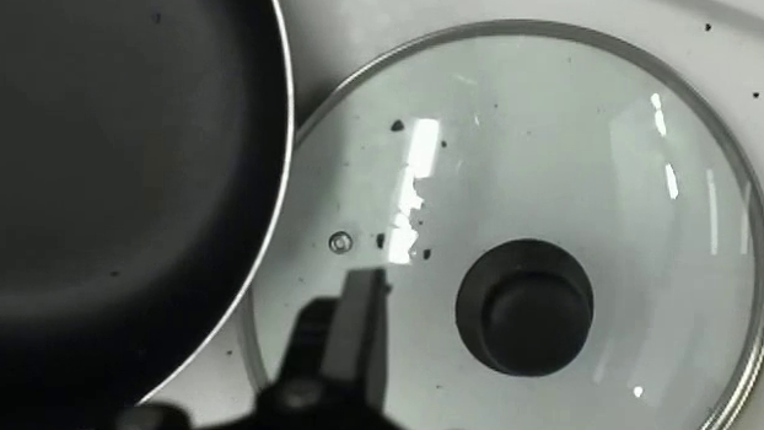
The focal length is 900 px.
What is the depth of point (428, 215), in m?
0.42
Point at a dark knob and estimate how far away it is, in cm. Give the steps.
Pixel: (526, 296)
Edges: (456, 308), (592, 308)
Size in the image = 592 - 456 = 136 px
Real size ≈ 6.2 cm
Depth = focal length * real size / size in the image = 900 * 6.2 / 136 = 41.0 cm
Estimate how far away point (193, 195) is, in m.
0.41
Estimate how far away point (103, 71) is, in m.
0.40
